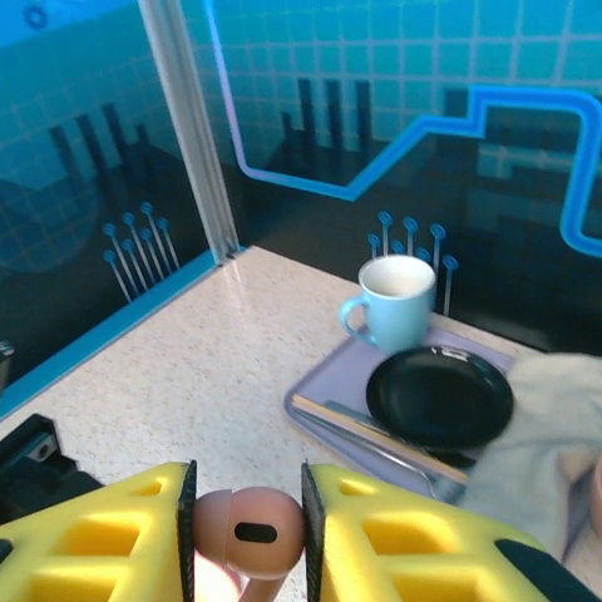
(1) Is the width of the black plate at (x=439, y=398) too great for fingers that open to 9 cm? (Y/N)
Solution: Y
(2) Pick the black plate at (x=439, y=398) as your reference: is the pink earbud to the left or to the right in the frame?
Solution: left
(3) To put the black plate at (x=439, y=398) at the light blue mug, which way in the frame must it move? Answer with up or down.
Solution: up
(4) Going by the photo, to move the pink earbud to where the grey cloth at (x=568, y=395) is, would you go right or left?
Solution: right
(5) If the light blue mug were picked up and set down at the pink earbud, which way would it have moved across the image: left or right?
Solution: left
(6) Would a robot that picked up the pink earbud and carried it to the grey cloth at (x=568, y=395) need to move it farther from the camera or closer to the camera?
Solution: farther
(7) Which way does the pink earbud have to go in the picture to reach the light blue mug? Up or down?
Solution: up
